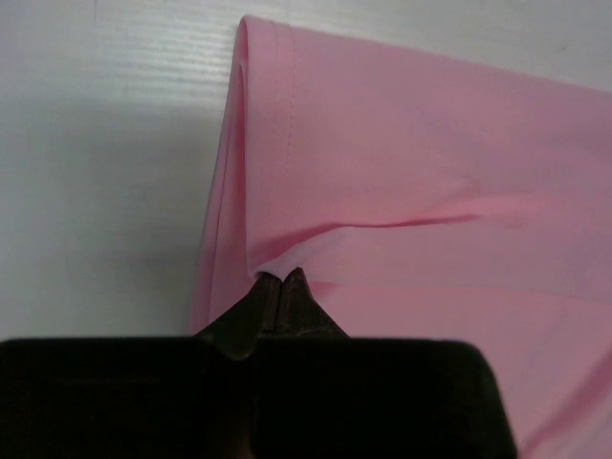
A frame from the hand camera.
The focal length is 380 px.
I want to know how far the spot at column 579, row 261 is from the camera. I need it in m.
0.223m

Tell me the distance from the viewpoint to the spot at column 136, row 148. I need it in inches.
6.0in

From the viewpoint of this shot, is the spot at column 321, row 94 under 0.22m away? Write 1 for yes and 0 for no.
1

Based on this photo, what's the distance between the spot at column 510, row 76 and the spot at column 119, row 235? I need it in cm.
19.9cm

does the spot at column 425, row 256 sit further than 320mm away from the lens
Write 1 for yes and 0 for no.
0

